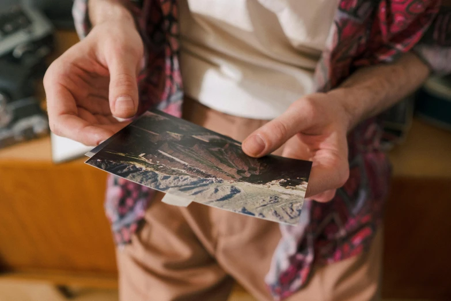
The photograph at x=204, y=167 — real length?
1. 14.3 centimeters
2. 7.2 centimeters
1
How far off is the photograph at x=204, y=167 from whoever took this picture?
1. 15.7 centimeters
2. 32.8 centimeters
2
